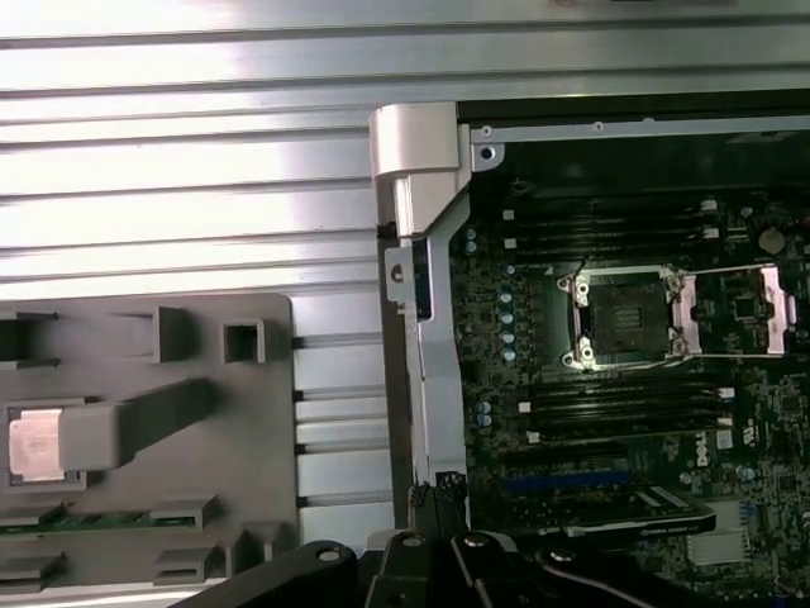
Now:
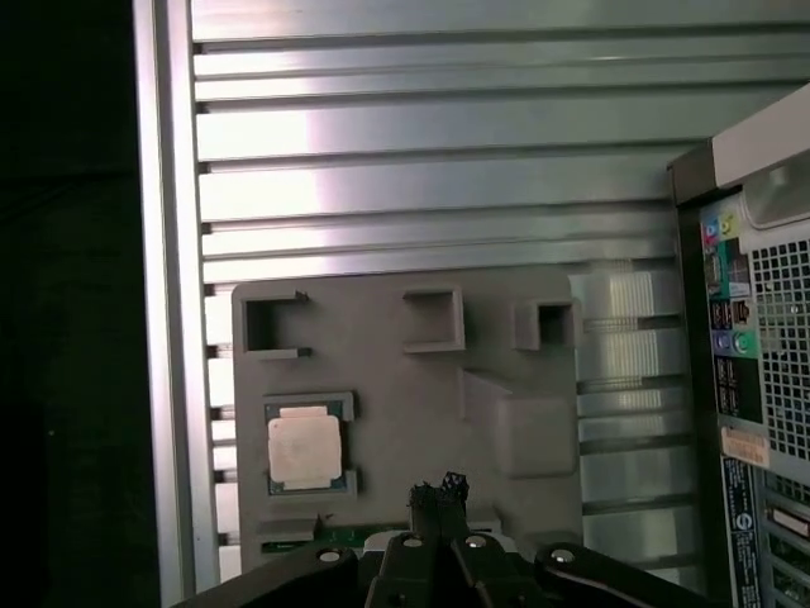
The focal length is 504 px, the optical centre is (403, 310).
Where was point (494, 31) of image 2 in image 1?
[229, 80]
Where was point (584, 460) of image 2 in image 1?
[301, 459]
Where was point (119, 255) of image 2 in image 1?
hidden
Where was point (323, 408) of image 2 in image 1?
[59, 411]
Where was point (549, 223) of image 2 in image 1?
[275, 250]
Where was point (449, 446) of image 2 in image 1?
[177, 445]
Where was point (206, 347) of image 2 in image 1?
out of view
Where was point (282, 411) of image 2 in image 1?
[23, 413]
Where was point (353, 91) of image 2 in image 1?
[104, 136]
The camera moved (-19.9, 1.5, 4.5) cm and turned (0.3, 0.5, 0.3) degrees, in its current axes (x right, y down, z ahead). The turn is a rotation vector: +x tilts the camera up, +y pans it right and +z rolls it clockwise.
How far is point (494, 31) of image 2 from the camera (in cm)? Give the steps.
Match in image 1: (229, 80)
Lens distortion: small
Corrected for the turn = (229, 80) rotated by (-0.3, -0.5, -0.3) degrees = (223, 83)
Disparity in x = 223 - 494 = -271 px
Pixels from centre = 223 - 403 = -180 px
Depth = (focal length · move right - pixels from centre · move ahead) / disparity = (504 · (-19.9) - (-180) · 4.5) / (-271) = (-10029.6 - (-810)) / (-271) = -9219.6 / (-271) = 34.0 cm
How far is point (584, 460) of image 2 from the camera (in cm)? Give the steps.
Match in image 1: (301, 459)
Lens distortion: small
Corrected for the turn = (301, 459) rotated by (-0.3, -0.5, -0.3) degrees = (297, 463)
Disparity in x = 297 - 584 = -287 px
Pixels from centre = 297 - 403 = -106 px
Depth = (focal length · move right - pixels from centre · move ahead) / disparity = (504 · (-19.9) - (-106) · 4.5) / (-287) = (-10029.6 - (-477)) / (-287) = -9552.6 / (-287) = 33.3 cm
